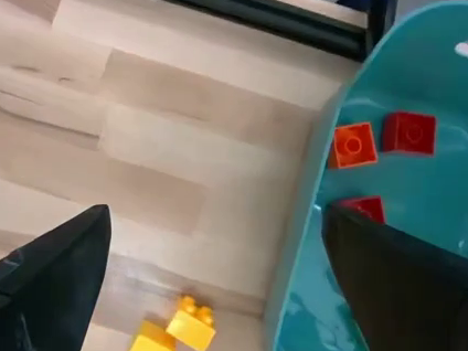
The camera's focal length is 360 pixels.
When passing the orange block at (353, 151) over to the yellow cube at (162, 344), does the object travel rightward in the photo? no
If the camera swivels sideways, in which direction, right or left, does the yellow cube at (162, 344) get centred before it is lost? left
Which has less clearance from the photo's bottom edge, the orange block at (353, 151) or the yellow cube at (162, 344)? the yellow cube
